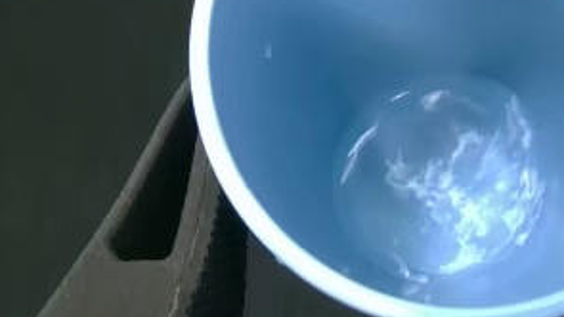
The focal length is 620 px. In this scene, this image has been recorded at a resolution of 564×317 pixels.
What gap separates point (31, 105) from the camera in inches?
15.75

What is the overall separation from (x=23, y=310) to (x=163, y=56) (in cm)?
16.1

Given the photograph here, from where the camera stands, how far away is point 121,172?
0.378 m

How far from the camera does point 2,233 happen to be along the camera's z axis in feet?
1.261

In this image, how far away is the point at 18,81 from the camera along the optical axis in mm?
406

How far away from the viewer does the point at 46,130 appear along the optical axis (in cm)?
39.4

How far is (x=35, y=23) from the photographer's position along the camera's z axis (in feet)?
1.358

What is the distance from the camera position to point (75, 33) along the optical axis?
1.334 feet

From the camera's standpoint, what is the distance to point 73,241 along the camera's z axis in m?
0.375

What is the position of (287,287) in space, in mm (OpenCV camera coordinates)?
(5, 69, 346)

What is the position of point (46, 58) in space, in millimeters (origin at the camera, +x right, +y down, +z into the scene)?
(-144, -64, 406)

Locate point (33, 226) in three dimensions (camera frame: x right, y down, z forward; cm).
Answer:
(-13.8, 3.7, 38.2)

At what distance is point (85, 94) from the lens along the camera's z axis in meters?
0.395
